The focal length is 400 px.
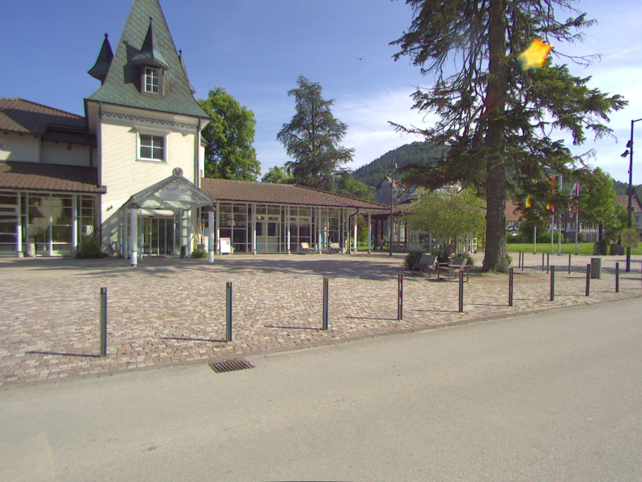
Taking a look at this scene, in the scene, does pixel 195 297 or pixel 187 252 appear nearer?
pixel 195 297

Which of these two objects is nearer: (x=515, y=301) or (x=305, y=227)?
(x=515, y=301)

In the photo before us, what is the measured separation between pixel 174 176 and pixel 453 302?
11996mm

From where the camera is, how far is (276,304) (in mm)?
8591

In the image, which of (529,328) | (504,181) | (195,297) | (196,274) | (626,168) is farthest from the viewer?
(626,168)

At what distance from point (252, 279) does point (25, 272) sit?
731cm

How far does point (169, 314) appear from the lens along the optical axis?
24.6ft

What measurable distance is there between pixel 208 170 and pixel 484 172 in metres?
43.5

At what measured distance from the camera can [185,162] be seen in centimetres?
2338

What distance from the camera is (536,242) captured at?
151ft

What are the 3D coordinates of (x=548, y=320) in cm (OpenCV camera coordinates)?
(443, 148, 780)

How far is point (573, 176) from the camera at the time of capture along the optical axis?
15.9 metres

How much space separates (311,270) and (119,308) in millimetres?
7766

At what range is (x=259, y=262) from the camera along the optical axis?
17.2m

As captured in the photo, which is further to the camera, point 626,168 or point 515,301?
point 626,168

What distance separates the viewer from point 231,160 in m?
55.1

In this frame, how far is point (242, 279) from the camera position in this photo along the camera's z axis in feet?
39.5

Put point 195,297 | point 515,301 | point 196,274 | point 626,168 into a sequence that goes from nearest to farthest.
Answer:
point 195,297 < point 515,301 < point 196,274 < point 626,168

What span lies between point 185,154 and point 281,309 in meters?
18.0

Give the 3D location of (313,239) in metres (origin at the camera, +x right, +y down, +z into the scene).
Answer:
(-0.60, -0.08, 28.74)

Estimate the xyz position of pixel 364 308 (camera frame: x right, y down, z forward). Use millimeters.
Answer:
(924, 1389, 8467)

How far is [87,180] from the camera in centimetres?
2126

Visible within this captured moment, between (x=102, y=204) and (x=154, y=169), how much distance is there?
11.0ft
